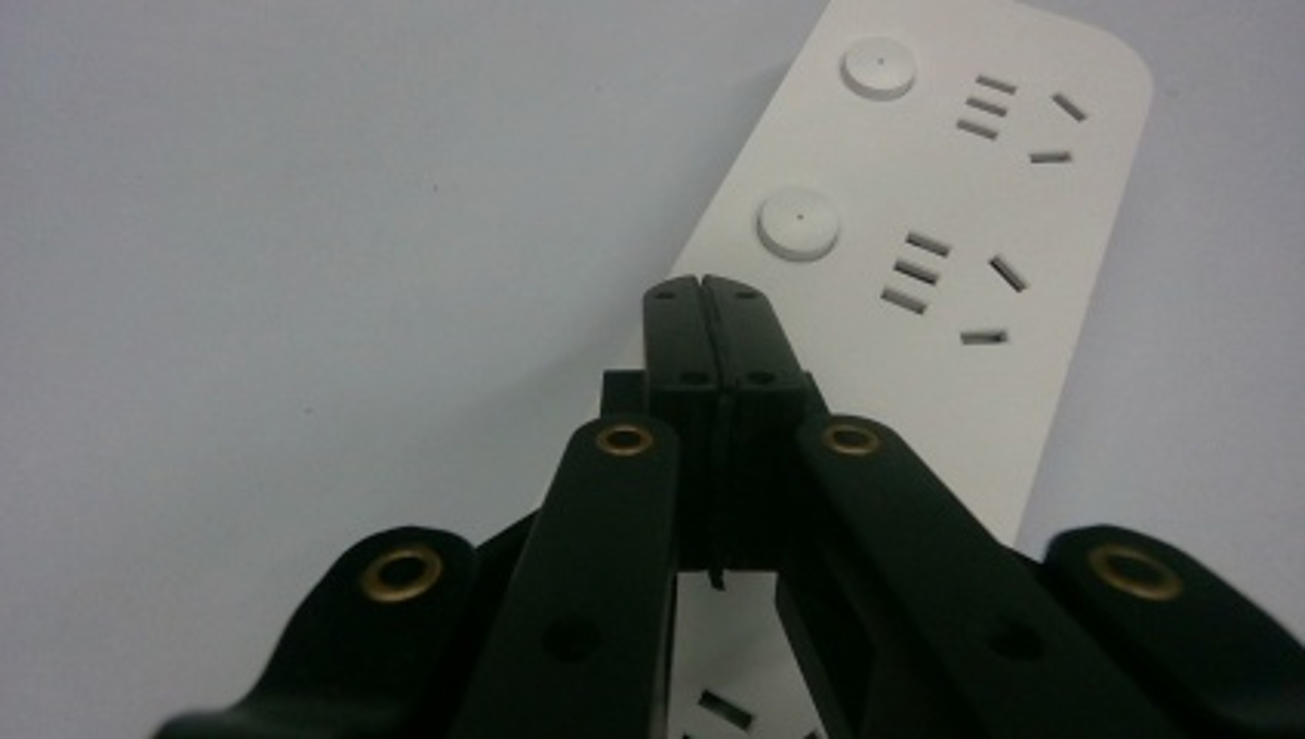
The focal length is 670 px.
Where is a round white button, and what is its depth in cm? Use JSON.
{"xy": [875, 60], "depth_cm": 13.9}
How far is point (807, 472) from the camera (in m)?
0.07
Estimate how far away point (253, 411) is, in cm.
14.6
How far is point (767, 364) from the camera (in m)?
0.09
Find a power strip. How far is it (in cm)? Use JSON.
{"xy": [912, 207], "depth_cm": 12.6}
